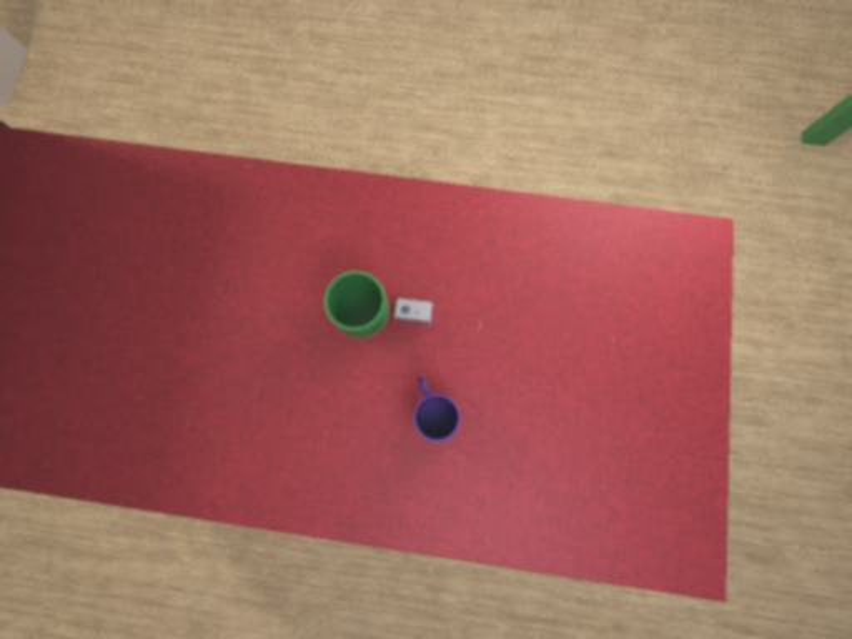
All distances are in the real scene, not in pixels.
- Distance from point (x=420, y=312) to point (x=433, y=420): 18.3 centimetres
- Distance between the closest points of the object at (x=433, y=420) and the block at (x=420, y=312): 9.8 centimetres
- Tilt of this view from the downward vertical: 12 deg
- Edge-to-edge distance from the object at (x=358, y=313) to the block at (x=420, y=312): 1.3 centimetres
